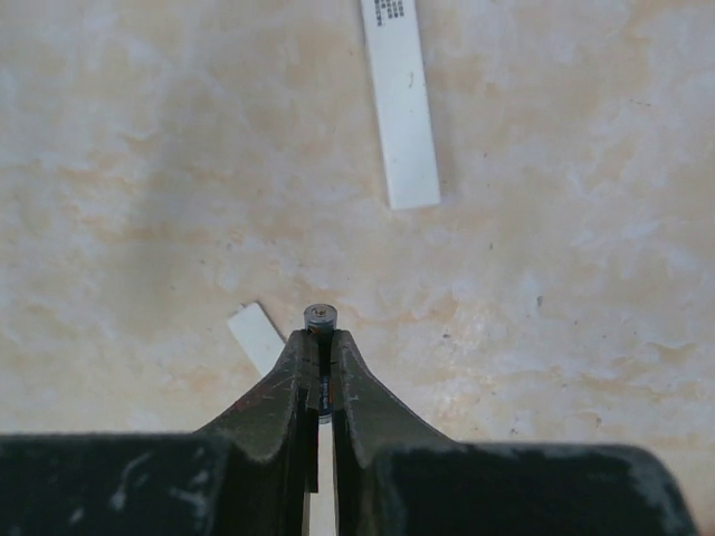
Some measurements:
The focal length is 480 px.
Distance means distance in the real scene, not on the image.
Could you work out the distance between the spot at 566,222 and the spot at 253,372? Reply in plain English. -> The segment joining the spot at 566,222 and the spot at 253,372 has a length of 21.3 cm.
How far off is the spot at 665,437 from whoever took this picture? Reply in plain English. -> The spot at 665,437 is at a depth of 30.1 cm.
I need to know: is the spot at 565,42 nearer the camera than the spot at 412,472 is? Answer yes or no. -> No
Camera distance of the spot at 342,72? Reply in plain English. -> From where the picture was taken, the spot at 342,72 is about 29.0 cm away.
